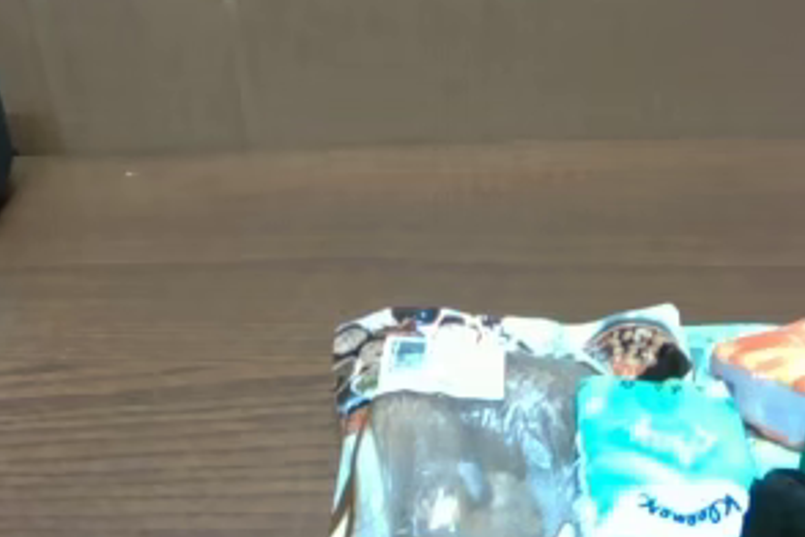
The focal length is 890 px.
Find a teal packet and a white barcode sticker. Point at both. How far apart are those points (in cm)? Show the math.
Teal packet: pixel (666, 475), depth ≈ 26.5 cm
White barcode sticker: pixel (447, 363), depth ≈ 35.0 cm
Offset in the image plane ≈ 5.6 cm
Depth offset = 35.0 − 26.5 = 8.5 cm
Distance = √(offset in the image plane² + depth offset²) = √(5.6² + 8.5²) = 10.2 cm
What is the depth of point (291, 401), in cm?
39.3
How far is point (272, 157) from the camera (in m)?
0.637
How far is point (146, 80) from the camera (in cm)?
65.1
